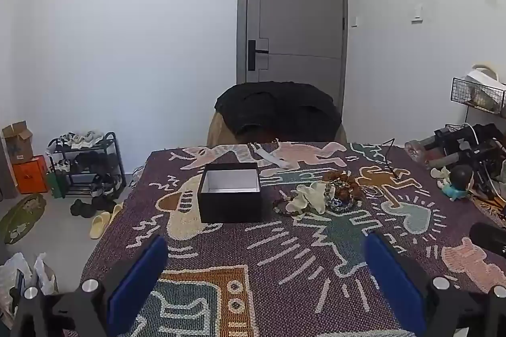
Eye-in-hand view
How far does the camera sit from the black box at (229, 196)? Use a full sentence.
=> Seen from the camera, the black box at (229, 196) lies at a depth of 15 inches.
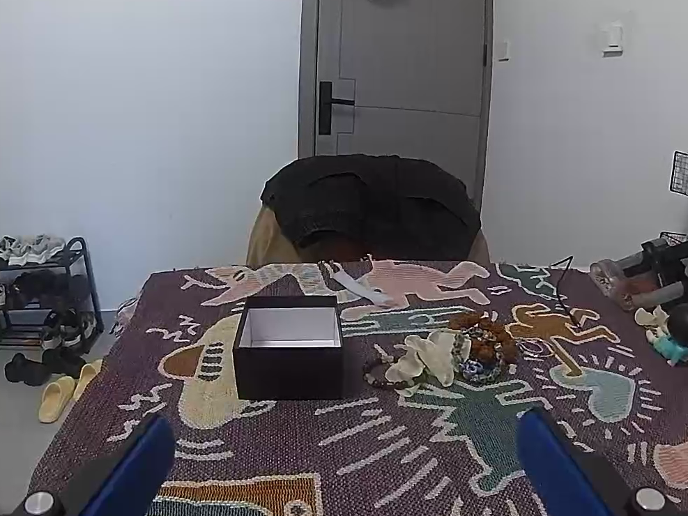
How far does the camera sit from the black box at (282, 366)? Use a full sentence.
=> Seen from the camera, the black box at (282, 366) lies at a depth of 16 inches.
